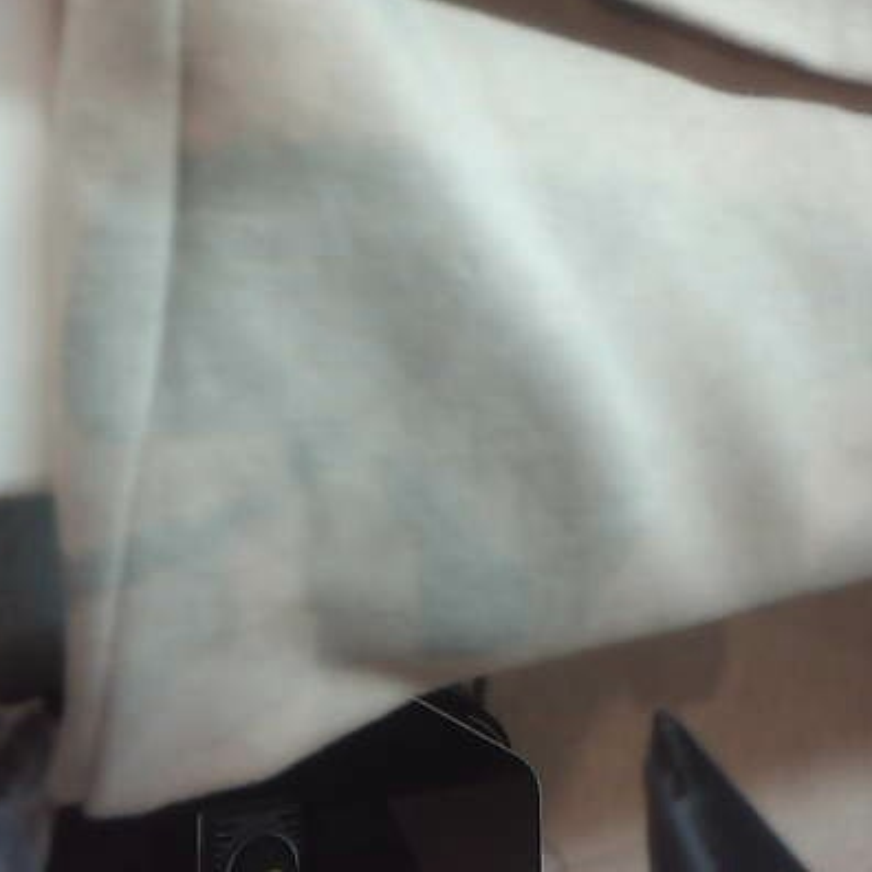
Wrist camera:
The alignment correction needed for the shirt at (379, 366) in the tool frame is 0.003 m to the right and 0.029 m up.
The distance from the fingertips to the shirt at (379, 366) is 0.036 m.
